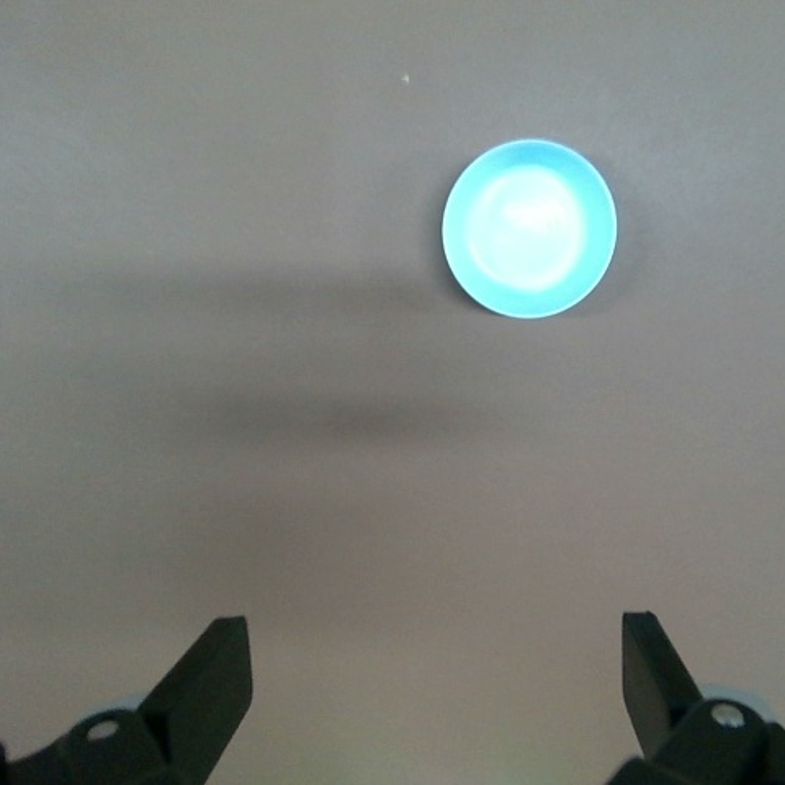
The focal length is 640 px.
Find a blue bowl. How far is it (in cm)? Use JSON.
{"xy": [530, 211], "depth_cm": 45.9}
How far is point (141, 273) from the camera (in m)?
0.482
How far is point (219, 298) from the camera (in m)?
0.487
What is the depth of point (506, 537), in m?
0.537
